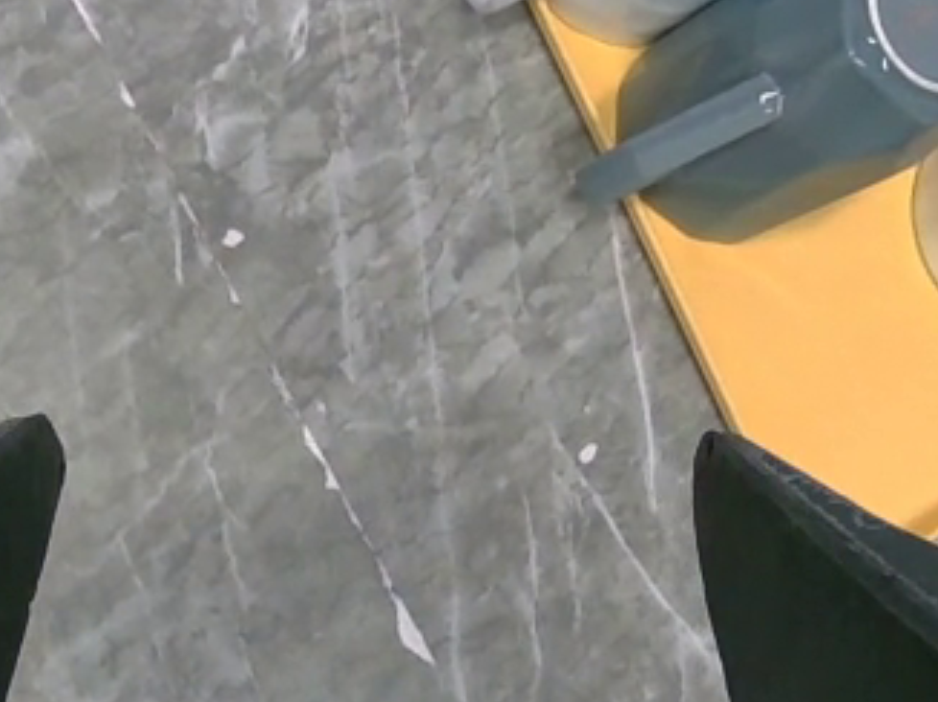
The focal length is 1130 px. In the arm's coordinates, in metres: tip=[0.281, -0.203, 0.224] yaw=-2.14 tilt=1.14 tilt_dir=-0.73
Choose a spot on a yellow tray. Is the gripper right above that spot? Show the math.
Yellow tray: at (832, 352)
Spot straight below the gripper: (163, 523)
Error right in the picture: about 0.248 m
Error up in the picture: about 0.072 m
Picture right, in the arm's axes = (cos(yaw), sin(yaw)) = (cos(-2.14), sin(-2.14)) = (-0.539, -0.842)
Picture up, in the arm's axes = (-sin(yaw), cos(yaw)) = (0.842, -0.539)
Move = error right * picture right + error up * picture up = 0.248 * (-0.539, -0.842) + 0.072 * (0.842, -0.539) = (-0.073, -0.248) m
Goal = tip + move = (0.281, -0.203) + (-0.073, -0.248) = (0.208, -0.451) m
Length of the move = sqrt((-0.073)^2 + (-0.248)^2) = 0.259 m
Lined up (within 0.02 m)? 0.259 >= 0.02, so no
